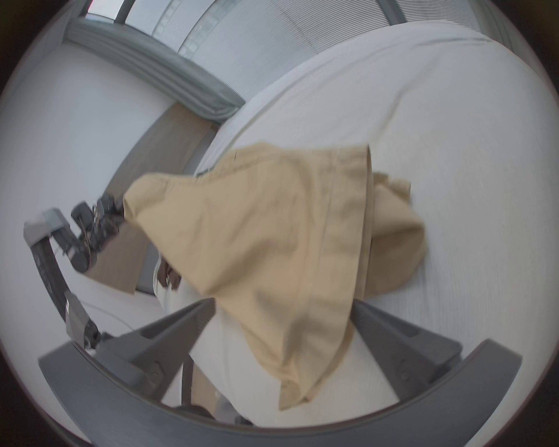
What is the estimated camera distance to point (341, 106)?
226mm

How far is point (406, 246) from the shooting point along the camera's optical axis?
99 mm

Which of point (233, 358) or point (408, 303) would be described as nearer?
point (408, 303)

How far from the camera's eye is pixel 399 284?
9.6 centimetres

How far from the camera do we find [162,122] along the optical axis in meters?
0.82

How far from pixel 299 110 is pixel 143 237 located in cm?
100.3

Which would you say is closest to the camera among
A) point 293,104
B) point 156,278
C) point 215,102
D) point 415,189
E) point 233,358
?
point 415,189

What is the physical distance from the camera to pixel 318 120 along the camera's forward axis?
25.3 cm

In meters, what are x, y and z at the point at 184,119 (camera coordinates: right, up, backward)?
(-0.769, 0.842, -0.946)

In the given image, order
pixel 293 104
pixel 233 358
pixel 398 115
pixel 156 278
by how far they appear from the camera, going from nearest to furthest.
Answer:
pixel 398 115 < pixel 233 358 < pixel 293 104 < pixel 156 278

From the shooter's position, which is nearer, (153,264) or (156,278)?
(156,278)

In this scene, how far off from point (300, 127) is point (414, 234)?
11.26 inches

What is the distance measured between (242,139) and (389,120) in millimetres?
500

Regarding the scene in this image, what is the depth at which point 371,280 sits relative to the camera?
10.9cm

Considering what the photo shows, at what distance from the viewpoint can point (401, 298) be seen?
9.0cm

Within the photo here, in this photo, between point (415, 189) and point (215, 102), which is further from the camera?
point (215, 102)

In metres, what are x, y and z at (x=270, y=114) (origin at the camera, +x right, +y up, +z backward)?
(-0.029, 0.371, -0.443)

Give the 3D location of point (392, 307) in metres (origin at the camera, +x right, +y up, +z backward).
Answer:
(0.090, -0.066, -0.092)

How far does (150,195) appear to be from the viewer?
20.6 centimetres

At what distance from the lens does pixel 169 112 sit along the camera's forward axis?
851 millimetres

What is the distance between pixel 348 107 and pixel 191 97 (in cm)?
131.3

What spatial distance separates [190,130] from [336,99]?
1220mm

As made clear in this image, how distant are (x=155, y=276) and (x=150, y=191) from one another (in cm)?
73.2
